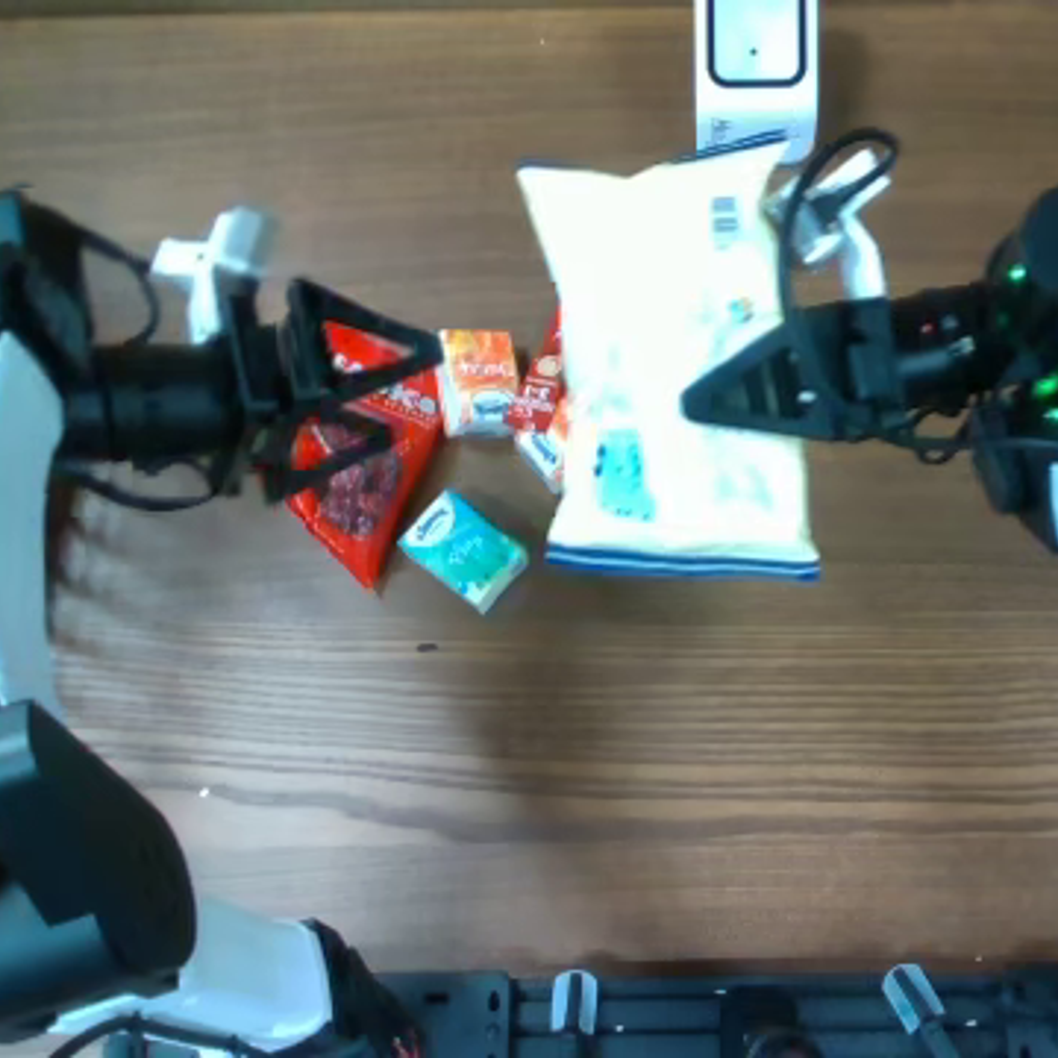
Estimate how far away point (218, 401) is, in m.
0.643
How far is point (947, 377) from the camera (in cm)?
66.3
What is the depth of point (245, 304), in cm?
64.0
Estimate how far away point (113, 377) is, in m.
0.622
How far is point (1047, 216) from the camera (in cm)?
59.8
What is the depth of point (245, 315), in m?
0.638
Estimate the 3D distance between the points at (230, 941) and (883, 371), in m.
0.398
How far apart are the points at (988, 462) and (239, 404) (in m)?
0.367
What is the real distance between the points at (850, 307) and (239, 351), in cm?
29.7
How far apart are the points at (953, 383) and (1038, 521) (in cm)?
8.1
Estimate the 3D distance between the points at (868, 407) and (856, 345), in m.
0.052
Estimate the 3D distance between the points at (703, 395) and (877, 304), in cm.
9.8
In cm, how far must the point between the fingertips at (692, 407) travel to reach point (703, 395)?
1.1
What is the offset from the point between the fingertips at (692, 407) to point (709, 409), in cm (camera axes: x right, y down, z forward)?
0.9, 0.2, -0.6
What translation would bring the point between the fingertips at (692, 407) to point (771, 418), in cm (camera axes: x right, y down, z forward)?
3.9, 0.7, -0.9
